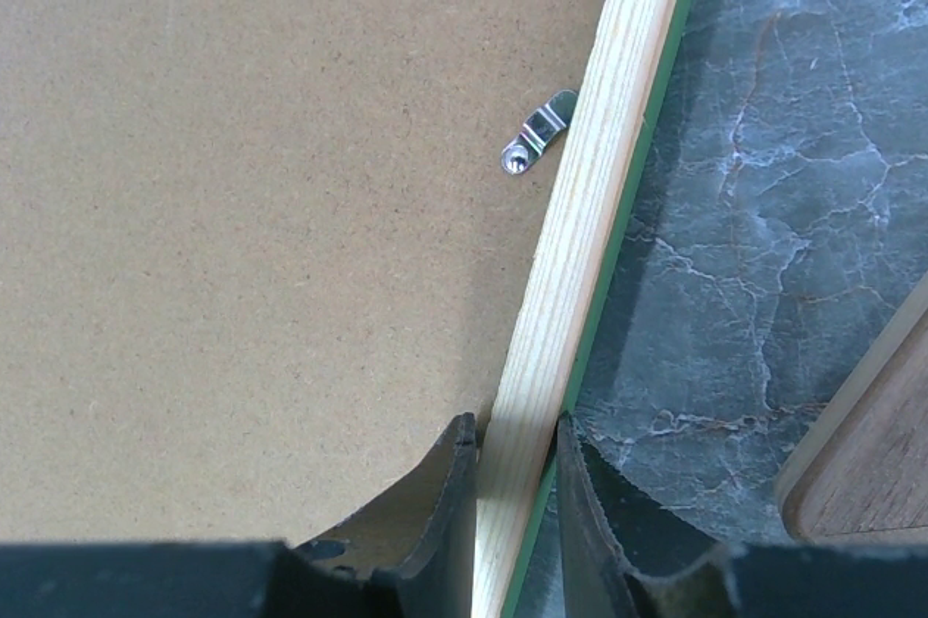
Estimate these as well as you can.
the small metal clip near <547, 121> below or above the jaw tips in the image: above
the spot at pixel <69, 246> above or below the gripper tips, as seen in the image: above
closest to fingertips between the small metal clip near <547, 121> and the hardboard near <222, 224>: small metal clip
